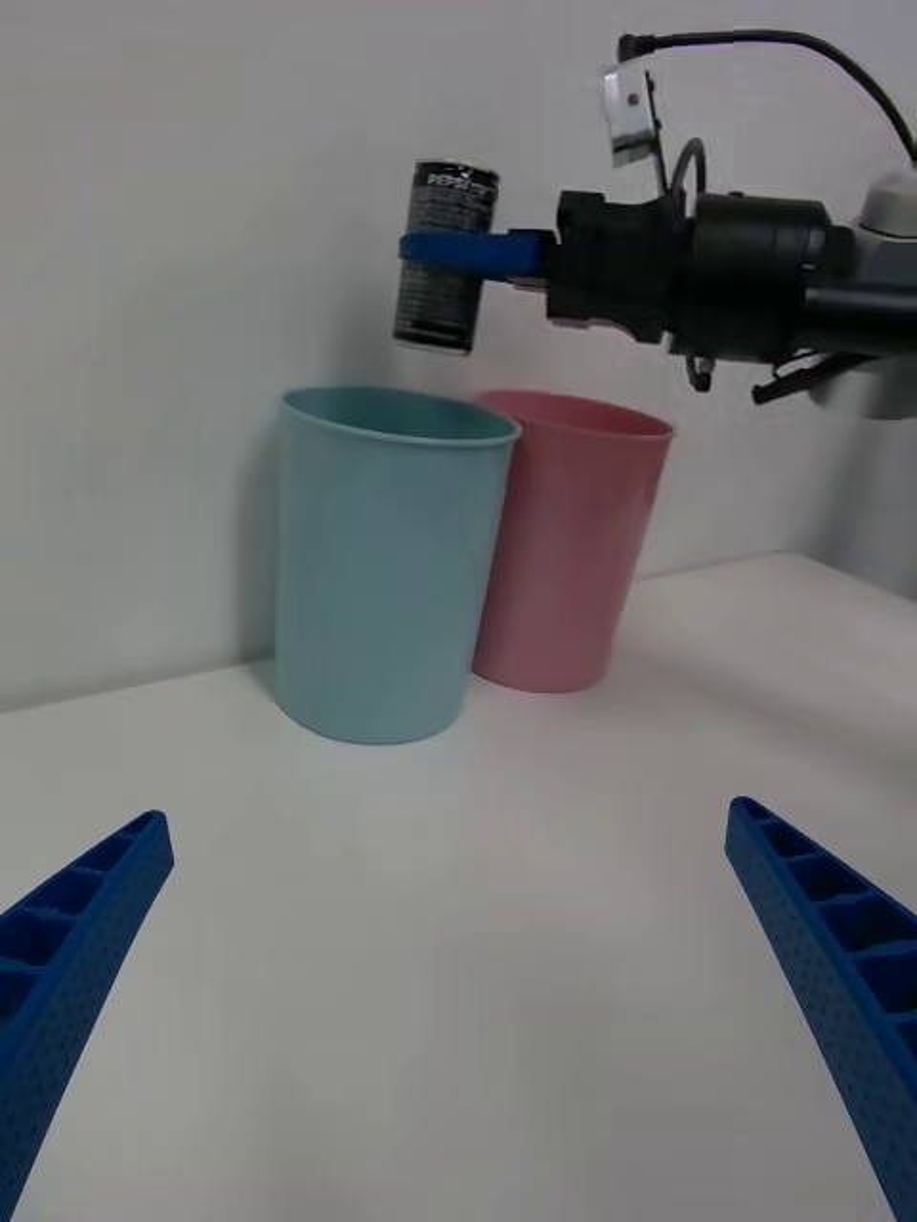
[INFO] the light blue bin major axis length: 10.1 inches
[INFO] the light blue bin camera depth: 17.2 inches
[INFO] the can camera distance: 16.3 inches
